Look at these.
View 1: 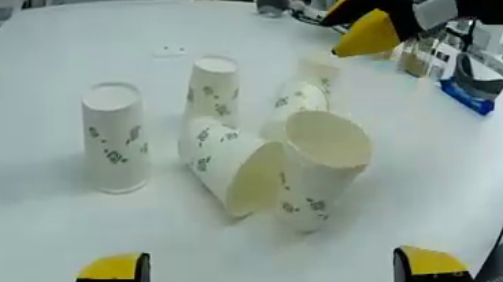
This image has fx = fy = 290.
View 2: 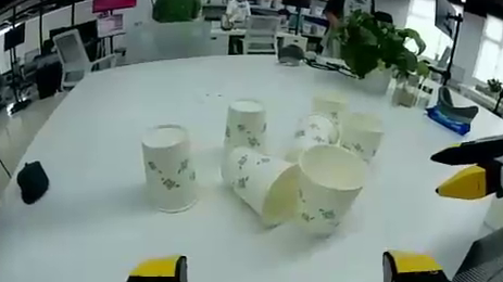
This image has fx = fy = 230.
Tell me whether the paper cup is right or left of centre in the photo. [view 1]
Right.
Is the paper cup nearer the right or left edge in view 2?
Right.
